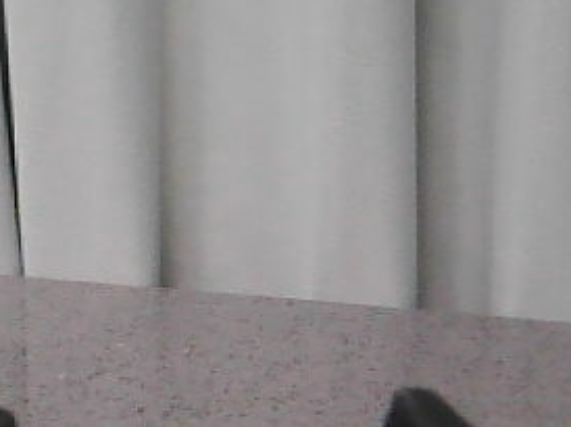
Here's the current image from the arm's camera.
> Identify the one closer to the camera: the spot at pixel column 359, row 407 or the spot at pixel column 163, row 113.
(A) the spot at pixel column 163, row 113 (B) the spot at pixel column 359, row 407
B
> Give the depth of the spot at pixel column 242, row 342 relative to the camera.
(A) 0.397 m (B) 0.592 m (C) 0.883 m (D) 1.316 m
B
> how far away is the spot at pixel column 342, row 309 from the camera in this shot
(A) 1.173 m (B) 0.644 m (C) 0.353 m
B
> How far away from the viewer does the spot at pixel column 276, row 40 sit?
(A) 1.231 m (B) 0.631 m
B
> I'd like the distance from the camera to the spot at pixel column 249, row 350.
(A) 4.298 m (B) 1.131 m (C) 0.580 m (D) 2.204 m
C
